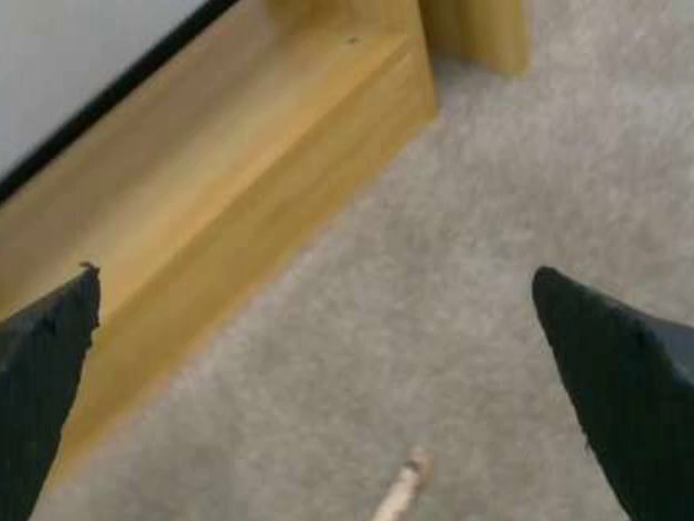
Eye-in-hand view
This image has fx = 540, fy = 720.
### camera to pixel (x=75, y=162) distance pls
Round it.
75 centimetres

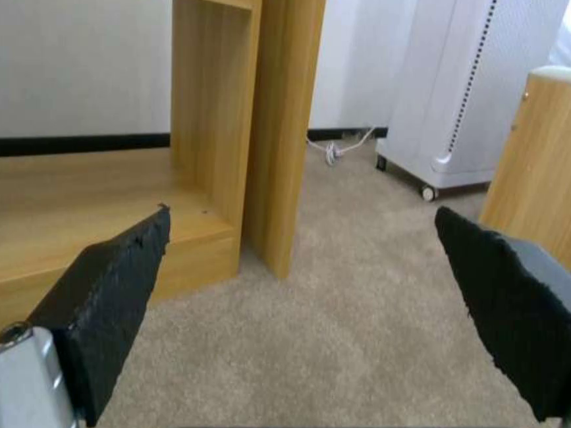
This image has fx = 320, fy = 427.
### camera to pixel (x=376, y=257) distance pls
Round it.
87 centimetres

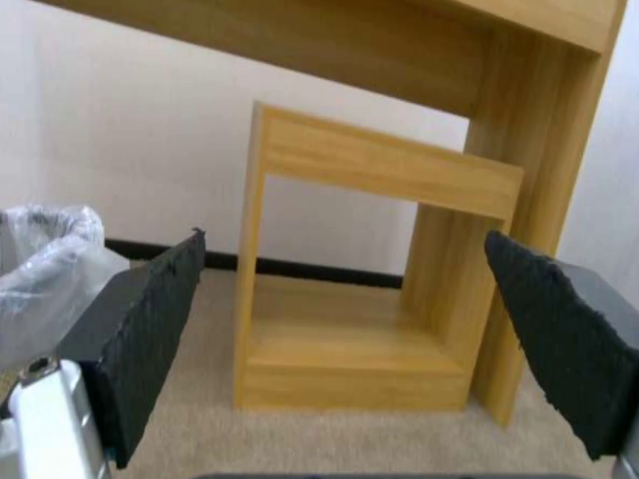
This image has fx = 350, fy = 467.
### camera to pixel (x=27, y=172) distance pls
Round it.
112 centimetres

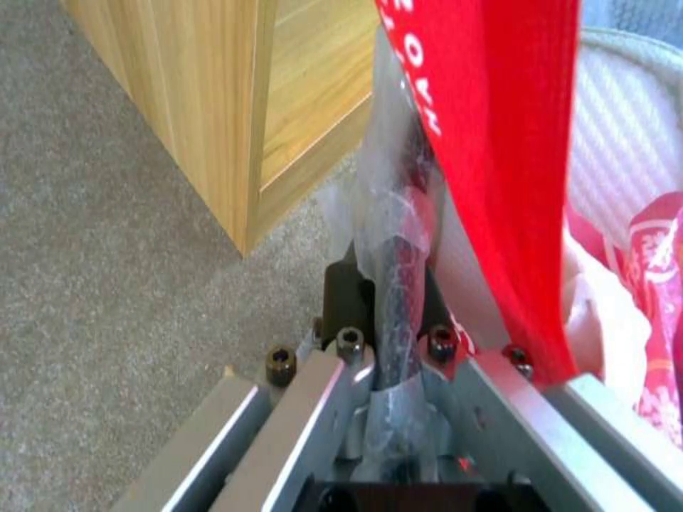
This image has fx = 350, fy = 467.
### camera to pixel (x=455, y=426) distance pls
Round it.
10 centimetres

